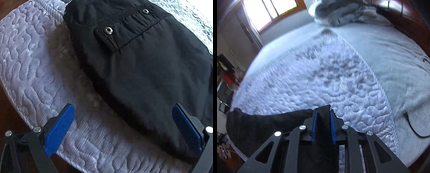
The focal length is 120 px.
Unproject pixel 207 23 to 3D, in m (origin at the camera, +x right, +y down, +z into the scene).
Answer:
(0.535, -0.333, 0.411)

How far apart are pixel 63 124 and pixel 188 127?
102 mm

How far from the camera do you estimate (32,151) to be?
5.2 centimetres

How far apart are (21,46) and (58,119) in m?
0.16

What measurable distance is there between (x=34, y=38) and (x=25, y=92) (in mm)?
97

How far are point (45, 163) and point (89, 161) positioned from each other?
0.379ft

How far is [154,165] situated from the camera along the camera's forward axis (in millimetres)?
152

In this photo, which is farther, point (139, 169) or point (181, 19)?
point (181, 19)

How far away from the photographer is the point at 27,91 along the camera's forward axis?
149 millimetres

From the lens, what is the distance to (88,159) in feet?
0.47

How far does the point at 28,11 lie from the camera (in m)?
0.19

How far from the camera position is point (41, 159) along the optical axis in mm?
48

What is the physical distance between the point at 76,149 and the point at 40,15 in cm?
25.5

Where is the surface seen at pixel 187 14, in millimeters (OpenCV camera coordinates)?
(350, -315, 374)

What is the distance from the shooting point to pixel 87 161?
14.1 centimetres

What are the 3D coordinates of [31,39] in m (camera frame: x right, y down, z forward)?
(-0.137, -0.077, 0.175)

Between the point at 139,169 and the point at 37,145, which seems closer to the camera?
the point at 37,145

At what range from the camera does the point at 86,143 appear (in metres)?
0.15

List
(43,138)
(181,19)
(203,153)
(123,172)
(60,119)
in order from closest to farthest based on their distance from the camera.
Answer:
(203,153) < (43,138) < (60,119) < (123,172) < (181,19)

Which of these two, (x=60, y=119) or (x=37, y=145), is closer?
(x=37, y=145)

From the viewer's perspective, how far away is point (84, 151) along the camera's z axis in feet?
0.47

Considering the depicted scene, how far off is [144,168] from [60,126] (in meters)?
0.15

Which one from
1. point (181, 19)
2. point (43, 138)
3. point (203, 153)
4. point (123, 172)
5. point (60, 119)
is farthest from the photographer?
point (181, 19)
